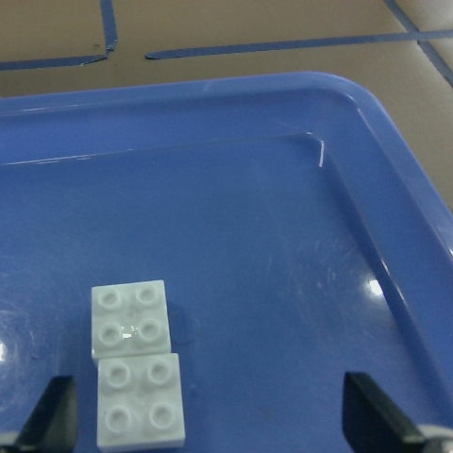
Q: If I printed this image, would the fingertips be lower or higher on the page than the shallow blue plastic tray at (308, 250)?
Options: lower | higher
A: lower
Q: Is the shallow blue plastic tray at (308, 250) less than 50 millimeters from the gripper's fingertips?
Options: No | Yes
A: No
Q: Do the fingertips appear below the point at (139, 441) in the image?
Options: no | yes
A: no
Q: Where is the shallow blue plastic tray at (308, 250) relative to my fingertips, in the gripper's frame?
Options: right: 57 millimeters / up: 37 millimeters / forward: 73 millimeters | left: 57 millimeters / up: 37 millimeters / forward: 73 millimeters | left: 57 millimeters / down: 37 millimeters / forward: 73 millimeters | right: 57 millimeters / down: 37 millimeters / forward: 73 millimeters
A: right: 57 millimeters / up: 37 millimeters / forward: 73 millimeters
